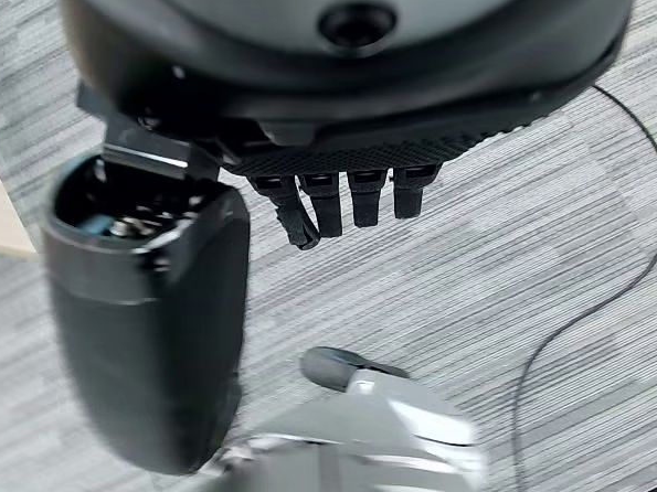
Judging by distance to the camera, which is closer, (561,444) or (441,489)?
(441,489)

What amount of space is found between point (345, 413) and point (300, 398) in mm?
401

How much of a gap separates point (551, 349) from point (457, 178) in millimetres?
336

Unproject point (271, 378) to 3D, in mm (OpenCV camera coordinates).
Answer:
(-106, 245, 607)

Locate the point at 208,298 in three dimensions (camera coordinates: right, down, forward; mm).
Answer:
(-31, 13, 85)

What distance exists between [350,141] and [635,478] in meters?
0.80

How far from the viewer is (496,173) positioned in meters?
0.62

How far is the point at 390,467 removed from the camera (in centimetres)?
17.4

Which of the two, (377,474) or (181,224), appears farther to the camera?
(377,474)

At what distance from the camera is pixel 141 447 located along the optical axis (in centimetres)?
11.3

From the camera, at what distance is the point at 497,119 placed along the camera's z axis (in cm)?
6.0

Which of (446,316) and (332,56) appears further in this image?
(446,316)

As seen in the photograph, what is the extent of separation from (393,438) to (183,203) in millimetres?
200

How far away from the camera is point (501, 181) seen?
0.62 metres

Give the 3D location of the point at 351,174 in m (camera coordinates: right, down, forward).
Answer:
(0.007, -0.023, 0.110)

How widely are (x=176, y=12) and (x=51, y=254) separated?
6.0 cm

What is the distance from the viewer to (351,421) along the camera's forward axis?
0.711 feet

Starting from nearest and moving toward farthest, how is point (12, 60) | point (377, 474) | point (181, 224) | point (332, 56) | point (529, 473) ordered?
point (332, 56) → point (181, 224) → point (377, 474) → point (529, 473) → point (12, 60)

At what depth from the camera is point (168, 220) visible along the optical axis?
0.07 metres

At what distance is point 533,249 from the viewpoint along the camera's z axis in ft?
1.95

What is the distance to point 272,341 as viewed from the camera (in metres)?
0.62

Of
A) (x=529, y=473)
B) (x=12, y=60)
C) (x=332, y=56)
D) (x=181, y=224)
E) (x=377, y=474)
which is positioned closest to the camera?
(x=332, y=56)

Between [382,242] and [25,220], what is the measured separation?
708mm
